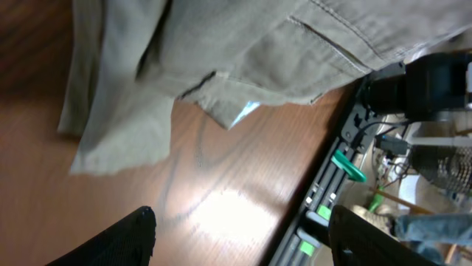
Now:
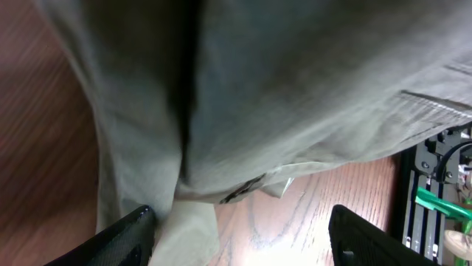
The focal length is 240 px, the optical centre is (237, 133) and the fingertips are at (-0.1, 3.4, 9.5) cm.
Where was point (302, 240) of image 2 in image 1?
[236, 169]
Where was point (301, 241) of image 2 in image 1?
[235, 170]
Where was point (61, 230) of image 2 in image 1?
[17, 110]
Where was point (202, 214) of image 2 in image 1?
[159, 117]
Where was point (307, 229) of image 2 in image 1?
[243, 161]
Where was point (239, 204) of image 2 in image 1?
[192, 126]
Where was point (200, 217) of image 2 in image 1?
[157, 120]
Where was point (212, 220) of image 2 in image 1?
[167, 124]
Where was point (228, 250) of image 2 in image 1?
[174, 160]
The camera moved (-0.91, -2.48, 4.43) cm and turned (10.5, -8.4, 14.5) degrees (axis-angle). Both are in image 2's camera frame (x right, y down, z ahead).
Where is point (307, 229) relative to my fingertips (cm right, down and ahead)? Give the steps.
Same point in image 1: (243, 161)
Lens distortion: small
With the camera's turn undone = (243, 161) rotated by (-10.5, 8.4, -14.5) degrees = (292, 200)
Shift in y = 200 - 229 = -29 px
Pixels from centre = 200 - 133 = 67 px
Depth = (focal length * move down - pixels from centre * move ahead) / shift = (240 * (-2.48) - 67 * 4.43) / (-29) = (-595.2 - 296.81) / (-29) = -892.01 / (-29) = 30.8 cm
Right of the camera = (x - centre x) * depth / focal length = (307 - 237) * 30.8 / 240 = 9.0 cm
Down from the camera = (y - centre y) * depth / focal length = (229 - 133) * 30.8 / 240 = 12.3 cm
Offset = (right, down, depth) - fingertips = (9.0, 12.3, 30.8) - (-0.1, 3.4, 9.5) = (9.1, 8.9, 21.3) cm
Between the fingers? no
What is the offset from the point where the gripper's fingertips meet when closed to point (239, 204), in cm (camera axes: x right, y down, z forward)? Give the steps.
Same point in image 1: (192, 126)
Lens distortion: small
With the camera's turn undone = (192, 126) rotated by (-10.5, 8.4, -14.5) degrees = (232, 177)
Shift in y = 177 - 204 = -27 px
Pixels from centre = 177 - 133 = 44 px
Depth = (focal length * move down - pixels from centre * move ahead) / shift = (240 * (-2.48) - 44 * 4.43) / (-27) = (-595.2 - 194.92) / (-27) = -790.12 / (-27) = 29.3 cm
Right of the camera = (x - centre x) * depth / focal length = (239 - 237) * 29.3 / 240 = 0.2 cm
Down from the camera = (y - centre y) * depth / focal length = (204 - 133) * 29.3 / 240 = 8.7 cm
Offset = (right, down, depth) - fingertips = (0.2, 8.7, 29.3) - (-0.1, 3.4, 9.5) = (0.3, 5.3, 19.8) cm
Between the fingers? no
